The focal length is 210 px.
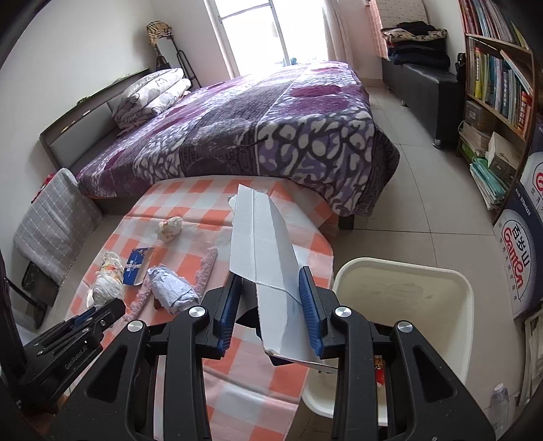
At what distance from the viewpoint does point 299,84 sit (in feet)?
2.41

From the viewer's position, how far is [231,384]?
204mm

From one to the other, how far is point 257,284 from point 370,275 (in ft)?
0.84

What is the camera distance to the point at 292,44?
5.724ft

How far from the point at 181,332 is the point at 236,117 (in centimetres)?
62.9

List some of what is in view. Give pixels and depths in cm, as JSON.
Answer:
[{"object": "purple-covered bed", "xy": [272, 129], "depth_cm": 46.8}]

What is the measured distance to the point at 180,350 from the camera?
0.174 feet

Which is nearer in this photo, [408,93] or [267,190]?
[267,190]

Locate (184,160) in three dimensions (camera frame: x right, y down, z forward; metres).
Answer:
(-0.263, -0.185, 0.577)

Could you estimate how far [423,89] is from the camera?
742 mm

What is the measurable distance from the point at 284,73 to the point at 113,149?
125.9cm

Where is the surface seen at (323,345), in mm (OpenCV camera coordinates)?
(18, 43, 62)

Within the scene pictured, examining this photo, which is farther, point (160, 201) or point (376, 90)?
point (376, 90)

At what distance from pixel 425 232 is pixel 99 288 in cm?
78.2

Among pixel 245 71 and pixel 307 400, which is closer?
pixel 307 400

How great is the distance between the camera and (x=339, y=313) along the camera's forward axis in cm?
7.3

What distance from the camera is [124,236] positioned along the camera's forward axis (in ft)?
1.54

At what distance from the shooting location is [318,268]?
0.30m
